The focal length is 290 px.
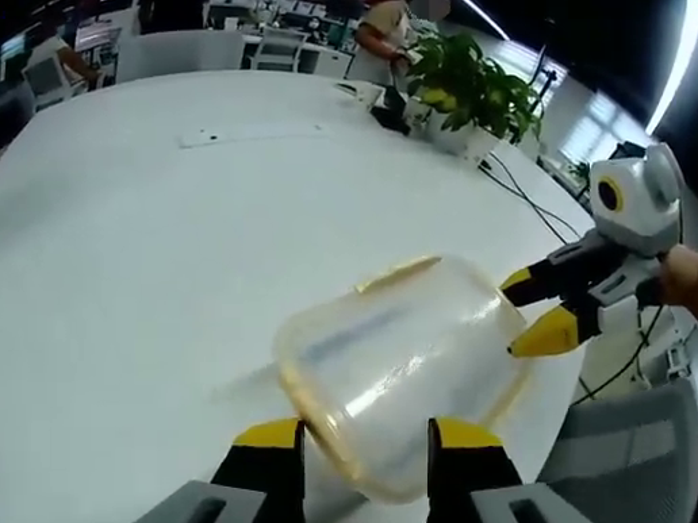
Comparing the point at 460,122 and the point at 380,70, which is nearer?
the point at 460,122

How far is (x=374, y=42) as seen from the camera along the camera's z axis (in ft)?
3.642

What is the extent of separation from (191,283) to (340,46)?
4.316 metres

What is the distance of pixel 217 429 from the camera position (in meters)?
0.143

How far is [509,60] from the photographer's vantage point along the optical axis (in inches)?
156.16

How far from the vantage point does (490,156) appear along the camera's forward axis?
0.900 metres

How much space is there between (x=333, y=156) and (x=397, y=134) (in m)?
0.285

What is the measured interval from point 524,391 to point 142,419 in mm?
341

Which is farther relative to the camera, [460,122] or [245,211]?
[460,122]

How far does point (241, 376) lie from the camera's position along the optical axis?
174 mm

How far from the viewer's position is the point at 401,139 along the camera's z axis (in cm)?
62.5

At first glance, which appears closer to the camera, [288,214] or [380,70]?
[288,214]

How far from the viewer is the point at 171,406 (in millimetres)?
141

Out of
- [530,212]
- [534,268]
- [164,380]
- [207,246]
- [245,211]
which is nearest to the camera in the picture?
[164,380]

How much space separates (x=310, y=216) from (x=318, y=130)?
0.916 feet

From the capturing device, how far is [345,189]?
0.376m

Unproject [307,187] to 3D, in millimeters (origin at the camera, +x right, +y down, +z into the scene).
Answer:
(-53, -94, 353)

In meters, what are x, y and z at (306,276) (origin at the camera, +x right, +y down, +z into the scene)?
(-0.038, 0.013, 0.253)

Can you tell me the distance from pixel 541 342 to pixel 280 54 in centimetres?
324.4

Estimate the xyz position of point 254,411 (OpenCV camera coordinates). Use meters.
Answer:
(-0.063, 0.095, 0.160)

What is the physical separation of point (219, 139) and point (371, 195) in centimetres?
24.8

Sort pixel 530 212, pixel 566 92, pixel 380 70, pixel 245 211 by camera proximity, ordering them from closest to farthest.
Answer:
pixel 245 211 → pixel 530 212 → pixel 380 70 → pixel 566 92

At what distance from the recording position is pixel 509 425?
20.4cm
